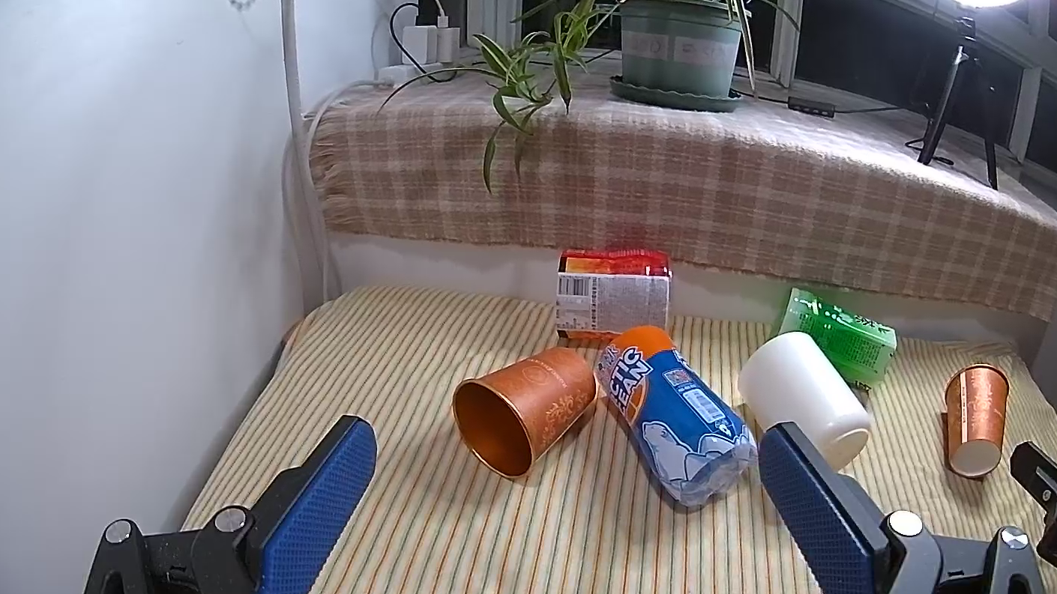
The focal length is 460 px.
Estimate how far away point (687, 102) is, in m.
0.422
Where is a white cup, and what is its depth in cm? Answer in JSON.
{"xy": [789, 381], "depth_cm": 29.6}
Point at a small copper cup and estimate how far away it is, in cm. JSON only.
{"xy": [547, 388], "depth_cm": 29.5}
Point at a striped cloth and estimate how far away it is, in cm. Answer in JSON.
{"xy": [464, 587], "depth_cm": 22.8}
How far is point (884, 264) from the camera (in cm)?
39.0
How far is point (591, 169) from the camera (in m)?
0.395
